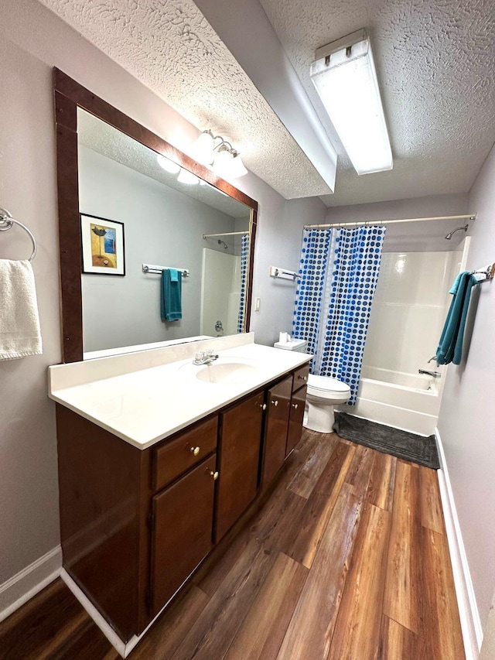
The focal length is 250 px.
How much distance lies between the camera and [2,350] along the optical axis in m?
0.82

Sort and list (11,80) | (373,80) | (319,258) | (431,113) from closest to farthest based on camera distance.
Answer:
1. (11,80)
2. (373,80)
3. (431,113)
4. (319,258)

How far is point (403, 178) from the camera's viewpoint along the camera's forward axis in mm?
2336

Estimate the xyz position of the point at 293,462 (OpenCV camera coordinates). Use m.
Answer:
(0.36, 1.03, 1.97)

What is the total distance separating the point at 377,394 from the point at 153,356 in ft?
7.58

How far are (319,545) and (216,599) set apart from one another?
0.57 m

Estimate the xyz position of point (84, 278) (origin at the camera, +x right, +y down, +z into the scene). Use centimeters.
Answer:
(-69, -22, 108)

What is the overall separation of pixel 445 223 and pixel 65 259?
3.38 m

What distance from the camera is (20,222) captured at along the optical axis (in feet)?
2.85

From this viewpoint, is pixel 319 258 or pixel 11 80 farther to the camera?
pixel 319 258

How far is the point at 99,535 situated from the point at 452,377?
7.99 ft

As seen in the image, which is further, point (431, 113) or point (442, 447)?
point (442, 447)

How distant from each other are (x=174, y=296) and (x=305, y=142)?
121 cm

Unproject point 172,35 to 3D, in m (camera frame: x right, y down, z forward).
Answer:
(-0.26, -1.02, 0.88)

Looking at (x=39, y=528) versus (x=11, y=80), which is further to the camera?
(x=39, y=528)

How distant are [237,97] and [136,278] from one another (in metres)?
0.96

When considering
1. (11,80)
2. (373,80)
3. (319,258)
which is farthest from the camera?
(319,258)

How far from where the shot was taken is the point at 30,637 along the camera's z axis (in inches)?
36.0

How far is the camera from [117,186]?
1179 mm

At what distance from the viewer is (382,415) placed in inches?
103

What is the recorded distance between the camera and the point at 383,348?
10.4 ft

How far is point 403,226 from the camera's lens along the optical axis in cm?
291

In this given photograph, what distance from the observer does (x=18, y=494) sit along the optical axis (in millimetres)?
972
